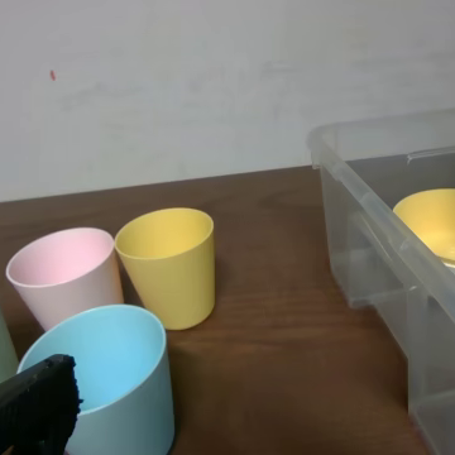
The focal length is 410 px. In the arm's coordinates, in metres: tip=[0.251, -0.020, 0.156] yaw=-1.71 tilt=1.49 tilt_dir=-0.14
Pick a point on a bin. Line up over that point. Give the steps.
Bin: pixel (382, 234)
Going straight down, the gripper lands: below the image
Error right in the image ≈ 0.062 m
Error up in the image ≈ 0.122 m
Image right, in the arm's axes = (cos(yaw), sin(yaw)) = (cos(-1.71), sin(-1.71)) = (-0.139, -0.990)
Image up, in the arm's axes = (-sin(yaw), cos(yaw)) = (0.990, -0.139)
Move = error right * image right + error up * image up = 0.062 * (-0.139, -0.990) + 0.122 * (0.990, -0.139) = (0.112, -0.078) m
Target = tip + move = (0.251, -0.020) + (0.112, -0.078) = (0.363, -0.098) m
Distance to move = sqrt(0.112^2 + (-0.078)^2) = 0.136 m
Lined up before the move (within 0.02 m)? 0.136 >= 0.02, so no
